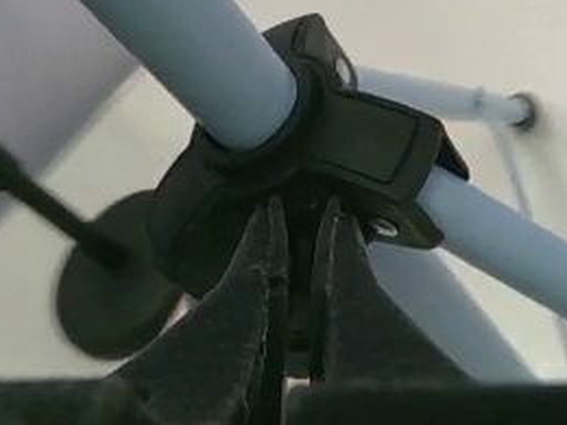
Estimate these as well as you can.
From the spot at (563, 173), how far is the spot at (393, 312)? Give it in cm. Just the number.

36

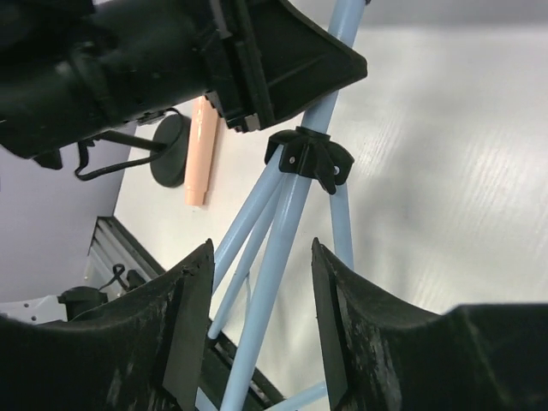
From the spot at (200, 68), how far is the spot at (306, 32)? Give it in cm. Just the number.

6

